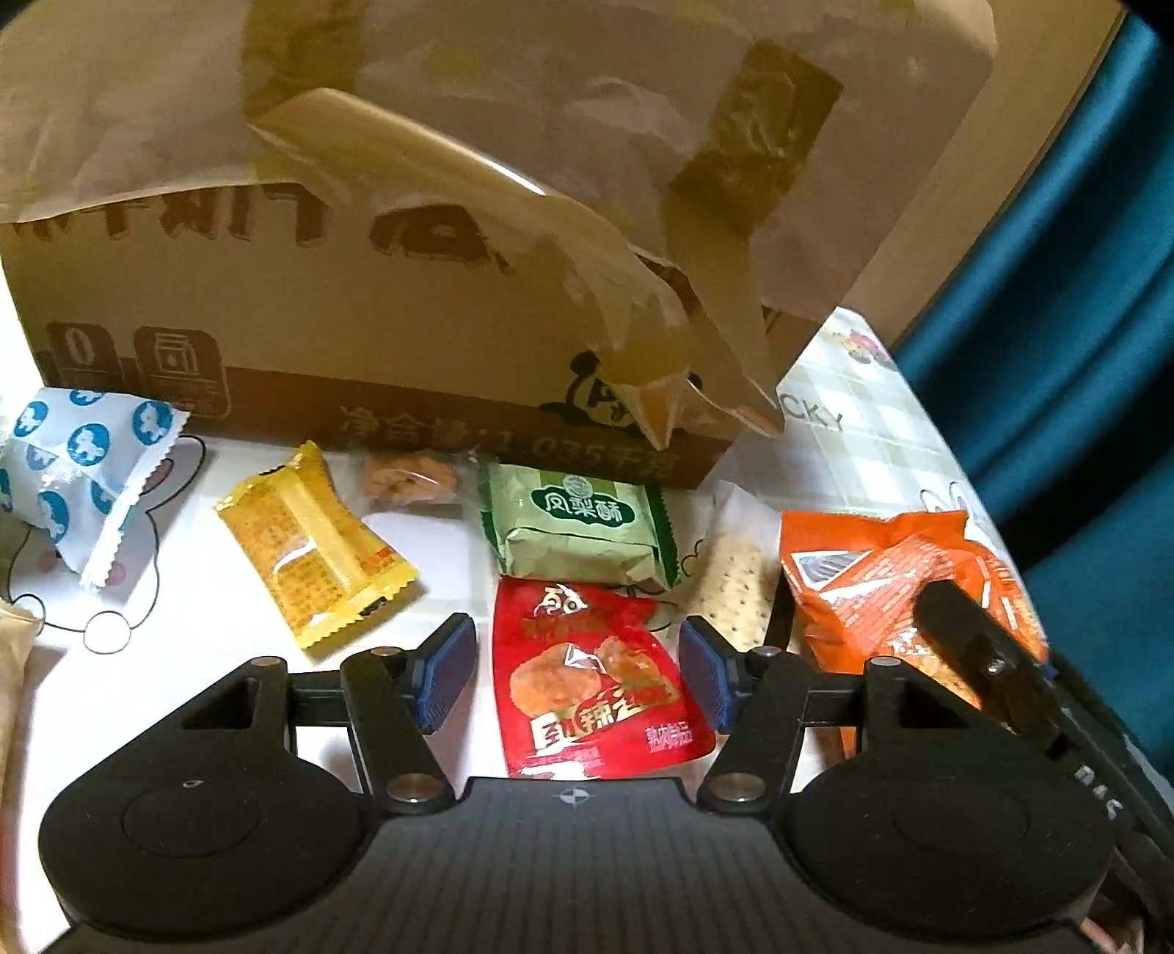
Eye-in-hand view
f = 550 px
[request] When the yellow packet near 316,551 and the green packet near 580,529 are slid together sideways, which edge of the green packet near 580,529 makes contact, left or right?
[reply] left
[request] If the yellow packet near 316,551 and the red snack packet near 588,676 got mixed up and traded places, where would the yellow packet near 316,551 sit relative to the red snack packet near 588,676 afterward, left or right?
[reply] right
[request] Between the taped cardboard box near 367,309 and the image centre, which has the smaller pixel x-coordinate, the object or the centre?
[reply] the object
